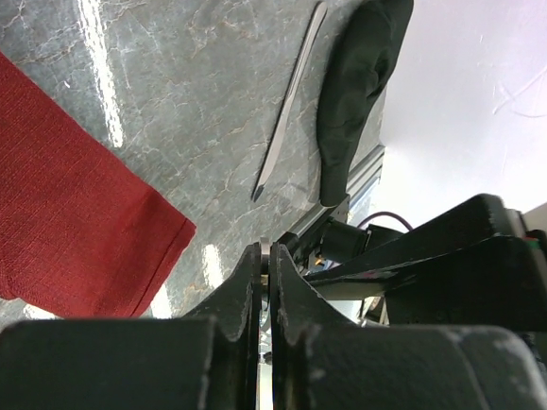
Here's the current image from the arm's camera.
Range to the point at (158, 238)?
9.4 inches.
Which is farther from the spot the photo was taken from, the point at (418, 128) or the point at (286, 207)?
The point at (418, 128).
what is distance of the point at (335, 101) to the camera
17.6 inches.
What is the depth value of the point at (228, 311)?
3.2 inches.
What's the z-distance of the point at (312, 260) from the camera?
22.1 inches.
